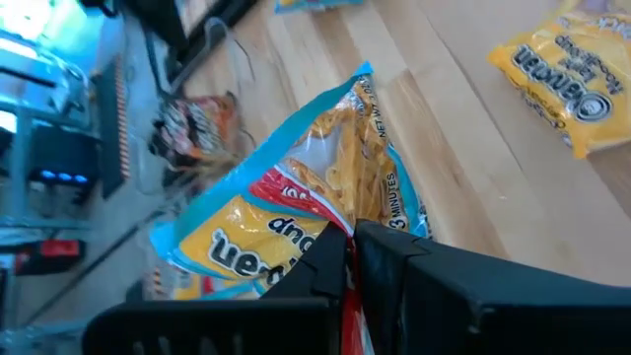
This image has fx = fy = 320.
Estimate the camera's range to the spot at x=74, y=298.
I'd estimate 119.1 inches.
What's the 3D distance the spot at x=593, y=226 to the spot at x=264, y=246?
Best guess: 10.4 inches.
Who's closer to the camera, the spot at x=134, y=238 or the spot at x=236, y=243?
the spot at x=236, y=243
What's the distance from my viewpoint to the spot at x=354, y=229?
The depth is 3.9 inches.
